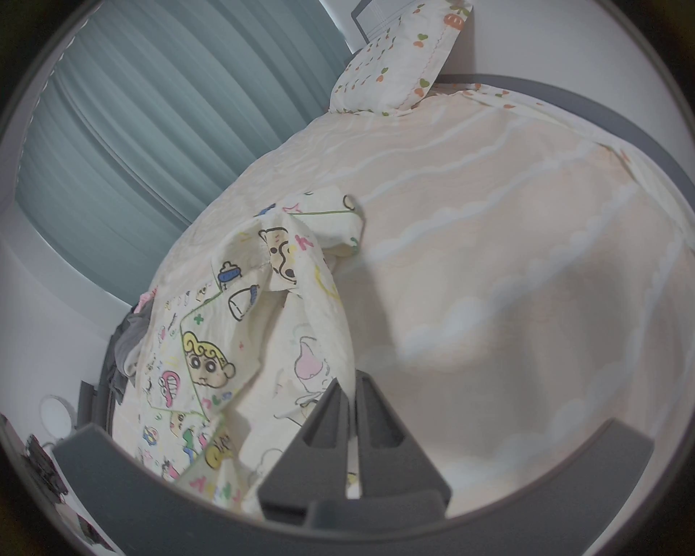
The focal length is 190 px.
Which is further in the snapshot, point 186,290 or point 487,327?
point 186,290

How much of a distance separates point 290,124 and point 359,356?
1.441m

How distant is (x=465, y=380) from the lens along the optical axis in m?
0.075

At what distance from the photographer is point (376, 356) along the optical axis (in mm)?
103

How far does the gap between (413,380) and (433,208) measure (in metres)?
0.129

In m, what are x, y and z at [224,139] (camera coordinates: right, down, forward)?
(-0.802, -0.911, 0.918)

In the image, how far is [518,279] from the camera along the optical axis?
84 mm

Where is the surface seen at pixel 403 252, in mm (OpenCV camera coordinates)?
(41, -18, 132)

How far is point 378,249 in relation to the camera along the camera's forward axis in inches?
5.69

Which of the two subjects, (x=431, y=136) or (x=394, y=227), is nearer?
(x=394, y=227)

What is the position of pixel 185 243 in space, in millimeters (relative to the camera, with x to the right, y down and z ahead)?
(-795, -173, 740)

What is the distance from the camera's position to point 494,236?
0.341ft

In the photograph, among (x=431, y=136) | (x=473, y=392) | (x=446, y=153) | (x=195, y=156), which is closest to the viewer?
(x=473, y=392)

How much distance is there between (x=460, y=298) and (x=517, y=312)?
3.3 centimetres

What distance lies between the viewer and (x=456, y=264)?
0.354 feet

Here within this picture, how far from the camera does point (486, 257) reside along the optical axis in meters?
0.100

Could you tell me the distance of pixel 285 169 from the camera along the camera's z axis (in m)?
0.435

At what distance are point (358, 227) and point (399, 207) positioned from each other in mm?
41

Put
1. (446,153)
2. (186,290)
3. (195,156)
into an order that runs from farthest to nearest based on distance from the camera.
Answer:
(195,156)
(186,290)
(446,153)

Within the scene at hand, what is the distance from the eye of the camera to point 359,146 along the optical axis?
270 mm

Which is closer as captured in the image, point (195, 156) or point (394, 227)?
point (394, 227)

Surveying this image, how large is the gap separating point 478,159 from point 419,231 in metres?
0.117

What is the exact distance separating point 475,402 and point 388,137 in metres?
0.338
